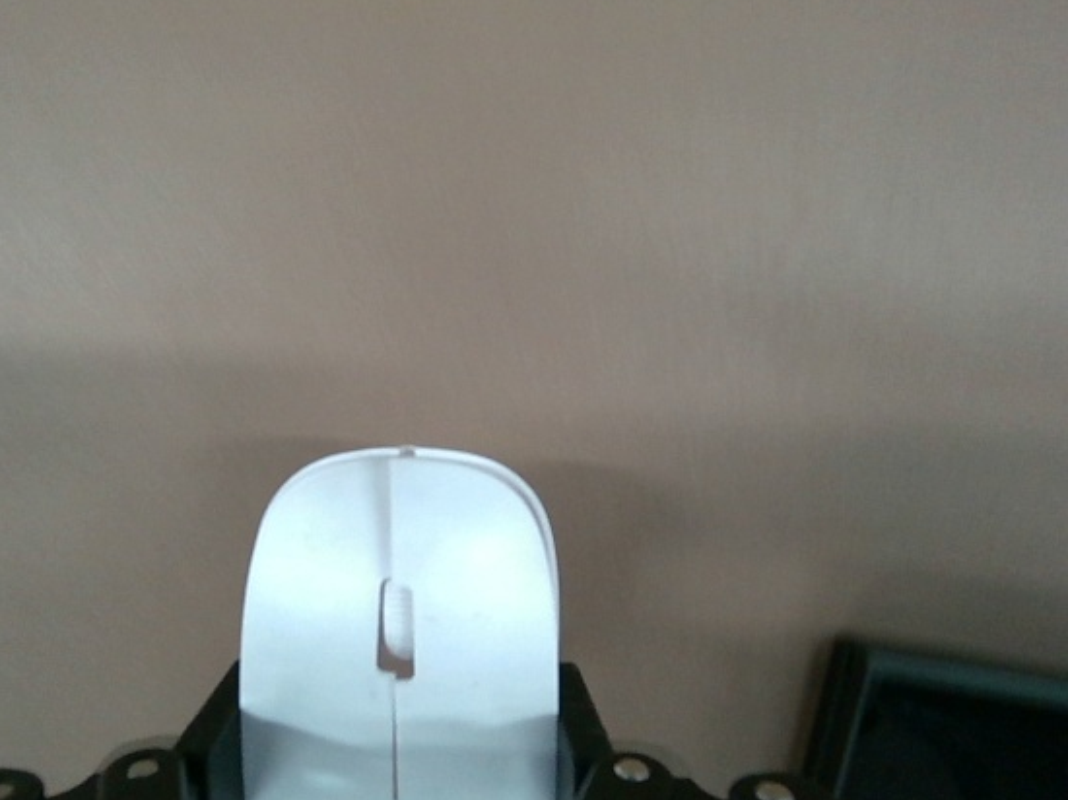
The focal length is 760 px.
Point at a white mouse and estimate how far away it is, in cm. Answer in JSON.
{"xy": [400, 637], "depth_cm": 12.6}
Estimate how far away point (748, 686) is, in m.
0.185
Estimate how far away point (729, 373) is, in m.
0.177
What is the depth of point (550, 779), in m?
0.127
